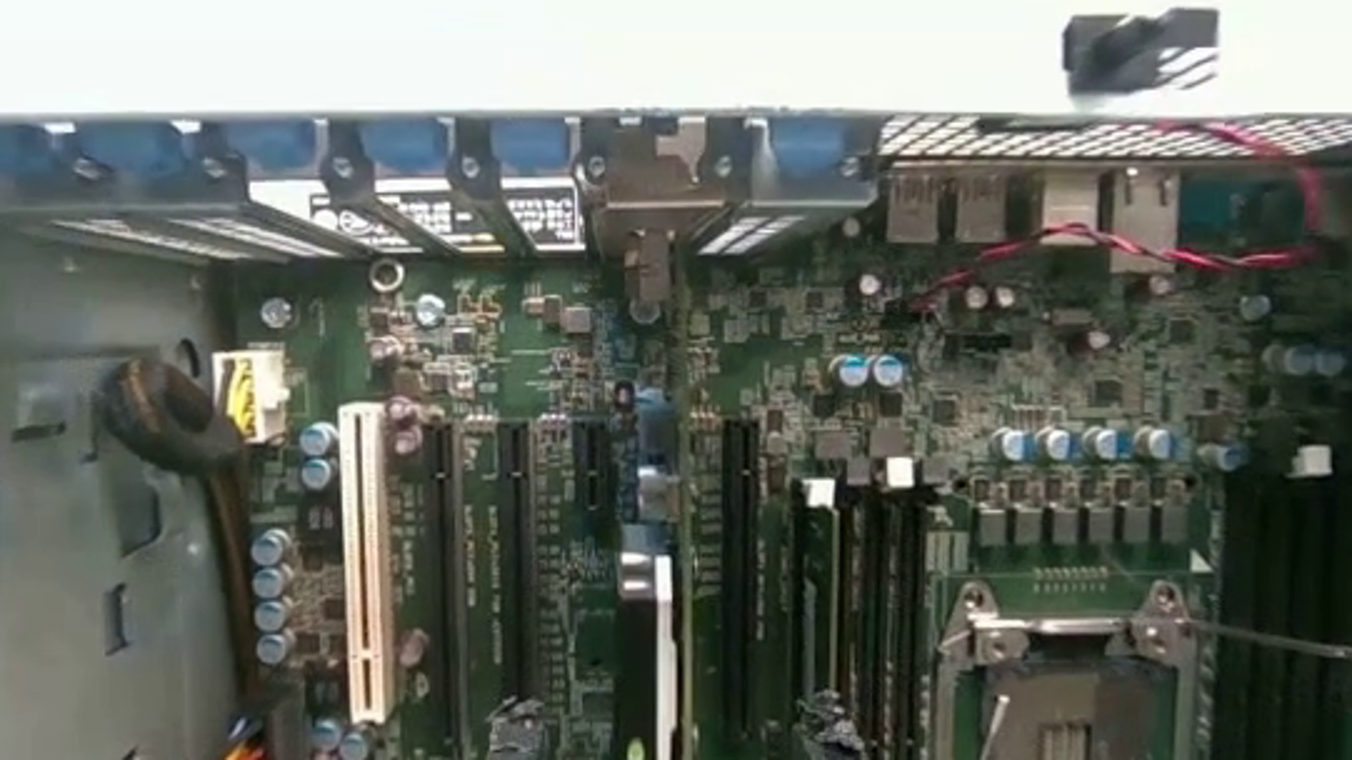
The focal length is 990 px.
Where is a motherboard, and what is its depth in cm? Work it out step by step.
Pixel: (883, 471)
Endpoints: (267, 670), (1222, 538)
Span in pixels = √((1222 - 267)² + (670 - 538)²) = 964 px
Actual span ≈ 27.4 cm
Distance = focal length × actual span / span in pixels = 990 × 27.4 / 964 = 28.1 cm
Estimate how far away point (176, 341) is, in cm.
24.4
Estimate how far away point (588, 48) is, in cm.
11.7
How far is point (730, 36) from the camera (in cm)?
11.7
